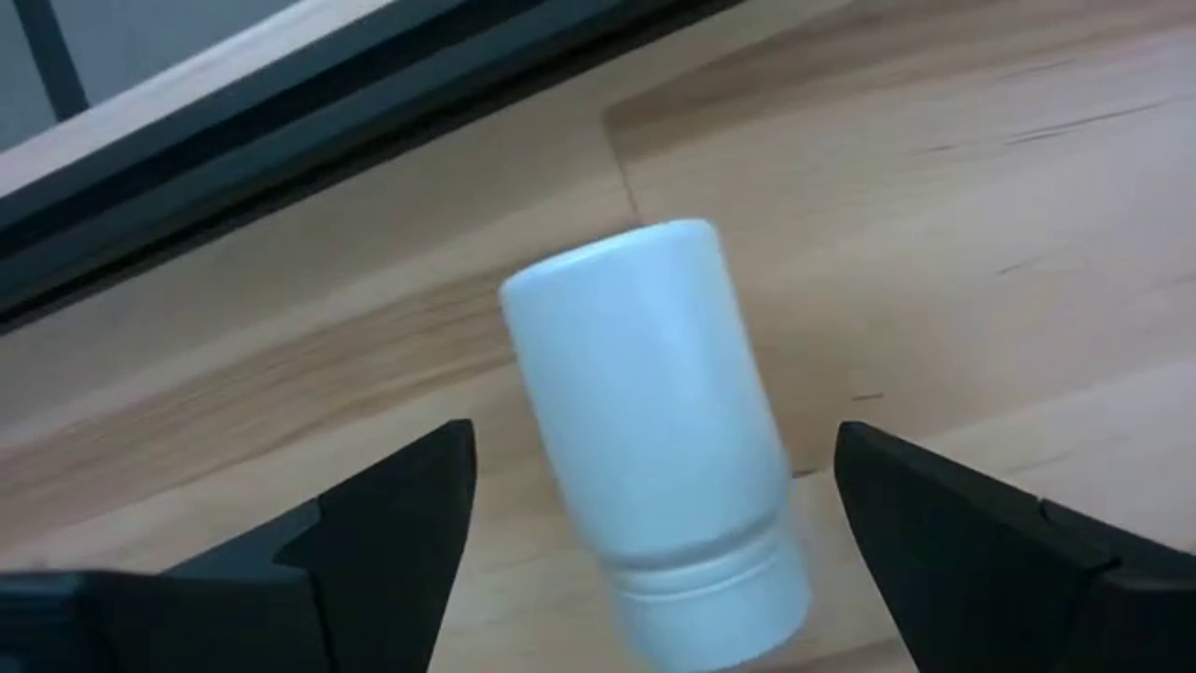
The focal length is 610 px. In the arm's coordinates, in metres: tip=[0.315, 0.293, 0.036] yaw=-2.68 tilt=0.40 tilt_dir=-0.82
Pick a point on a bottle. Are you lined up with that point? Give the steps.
Bottle: pixel (653, 430)
Spot straight below the gripper: (659, 447)
Error right in the image ~ -0.001 m
Error up in the image ~ 0.005 m
Image right, in the arm's axes = (cos(yaw), sin(yaw)) = (cos(-2.68), sin(-2.68)) = (-0.895, -0.445)
Image up, in the arm's axes = (-sin(yaw), cos(yaw)) = (0.445, -0.895)
Move = error right * image right + error up * image up = -0.001 * (-0.895, -0.445) + 0.005 * (0.445, -0.895) = (0.003, -0.004) m
New position = tip + move = (0.315, 0.293) + (0.003, -0.004) = (0.318, 0.289) m
Length of the move = sqrt(0.003**2 + (-0.004)**2) = 0.005 m
Lined up (within 0.02 m)? 0.005 < 0.02, so yes
